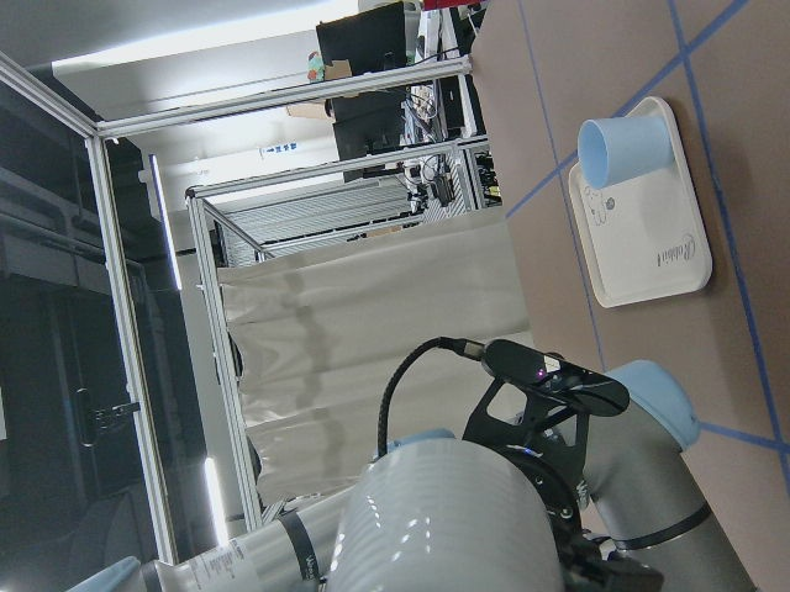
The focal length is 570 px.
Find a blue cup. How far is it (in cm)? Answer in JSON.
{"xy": [621, 148], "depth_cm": 59.4}
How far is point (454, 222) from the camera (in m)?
1.954
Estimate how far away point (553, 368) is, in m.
0.415
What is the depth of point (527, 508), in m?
0.247
